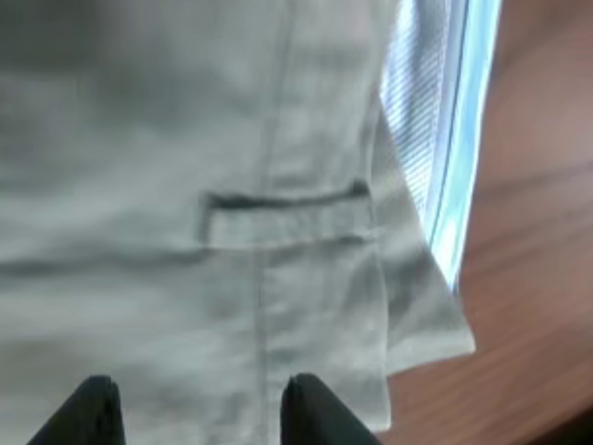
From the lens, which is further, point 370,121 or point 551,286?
point 551,286

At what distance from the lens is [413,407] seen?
0.830 feet

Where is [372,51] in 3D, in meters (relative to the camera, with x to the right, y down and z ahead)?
(0.020, -0.046, 0.171)

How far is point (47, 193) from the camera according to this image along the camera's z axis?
0.138 meters

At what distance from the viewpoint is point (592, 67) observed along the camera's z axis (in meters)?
0.233

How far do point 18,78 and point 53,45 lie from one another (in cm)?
1.0

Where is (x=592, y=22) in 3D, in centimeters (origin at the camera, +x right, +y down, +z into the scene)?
(9.8, -6.8, 22.5)

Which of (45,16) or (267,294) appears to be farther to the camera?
(267,294)

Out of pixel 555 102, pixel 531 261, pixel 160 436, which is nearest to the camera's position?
pixel 160 436

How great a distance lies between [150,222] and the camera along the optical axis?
153 mm

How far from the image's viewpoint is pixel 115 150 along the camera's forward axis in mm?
142

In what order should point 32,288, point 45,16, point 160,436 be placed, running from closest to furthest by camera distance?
point 45,16 → point 32,288 → point 160,436

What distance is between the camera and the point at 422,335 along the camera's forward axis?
0.195m

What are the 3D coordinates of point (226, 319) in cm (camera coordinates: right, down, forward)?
(-1.9, 2.6, 16.8)

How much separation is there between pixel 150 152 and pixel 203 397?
0.222 feet

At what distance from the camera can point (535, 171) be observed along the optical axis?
23.9 centimetres

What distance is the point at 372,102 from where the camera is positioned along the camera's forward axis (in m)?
0.176

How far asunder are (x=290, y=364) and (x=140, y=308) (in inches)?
1.77

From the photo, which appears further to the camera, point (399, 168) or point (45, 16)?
point (399, 168)

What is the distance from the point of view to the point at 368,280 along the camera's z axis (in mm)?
184

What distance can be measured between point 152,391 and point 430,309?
85 millimetres

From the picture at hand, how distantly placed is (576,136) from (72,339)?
189mm

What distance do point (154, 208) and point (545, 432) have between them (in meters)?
0.234
